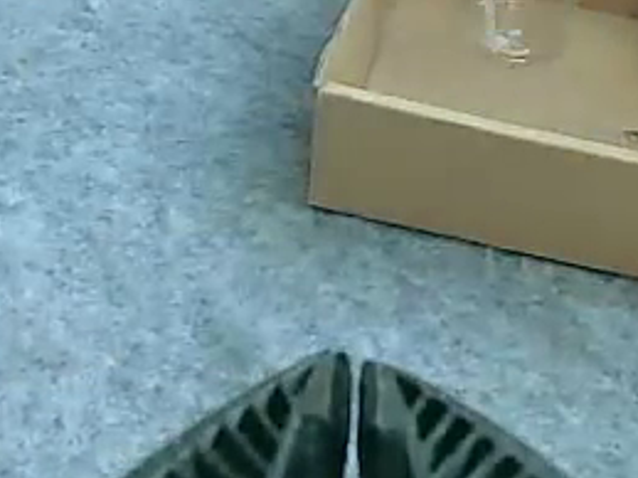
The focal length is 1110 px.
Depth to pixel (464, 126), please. Around 279 mm
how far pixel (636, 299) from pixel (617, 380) Around 31 mm
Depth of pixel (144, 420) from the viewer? Around 255 mm
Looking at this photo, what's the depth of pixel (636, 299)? Around 296 mm
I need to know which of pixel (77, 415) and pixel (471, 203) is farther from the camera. Pixel (471, 203)
